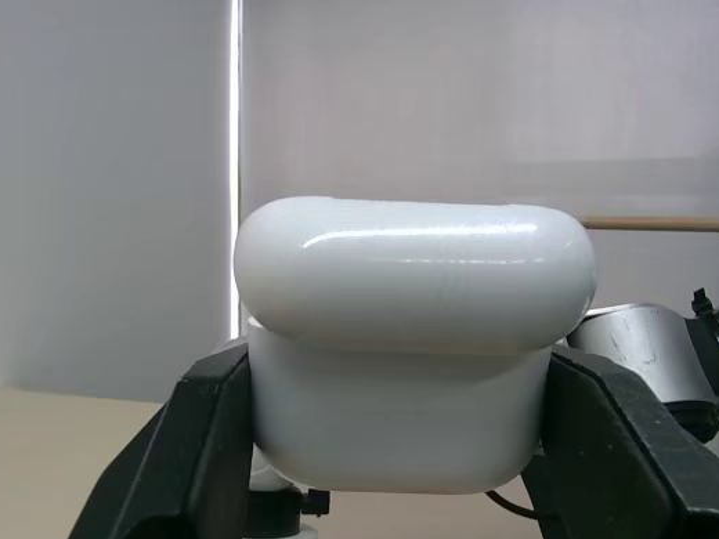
Input: The case width? [mm]
Output: Roughly 48 mm.
Input: How far into the scene is the case, counting from the camera? [mm]
Output: Roughly 84 mm.
